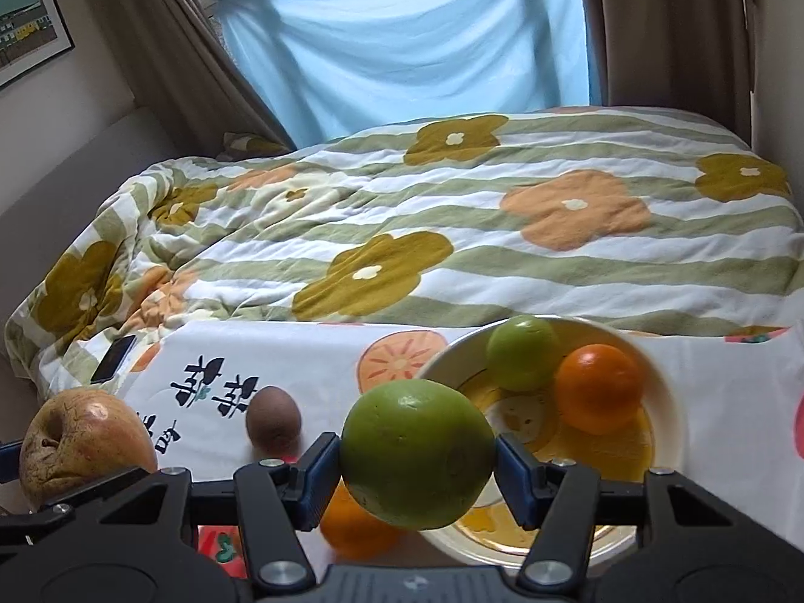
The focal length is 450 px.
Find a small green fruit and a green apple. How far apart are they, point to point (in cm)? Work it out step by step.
Small green fruit: pixel (523, 352), depth ~ 30.4 cm
Green apple: pixel (417, 452), depth ~ 11.9 cm
Gap in the image plane ~ 7.7 cm
Depth gap = 30.4 - 11.9 = 18.5 cm
Straight-line distance = sqrt(gap in the image plane**2 + depth gap**2) = sqrt(7.7**2 + 18.5**2) = 20.0 cm
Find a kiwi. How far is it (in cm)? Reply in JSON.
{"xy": [273, 426], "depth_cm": 34.1}
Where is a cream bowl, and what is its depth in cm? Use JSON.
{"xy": [672, 399], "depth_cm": 26.0}
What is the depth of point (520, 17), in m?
1.165
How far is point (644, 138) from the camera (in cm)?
89.4
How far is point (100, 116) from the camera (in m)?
1.279
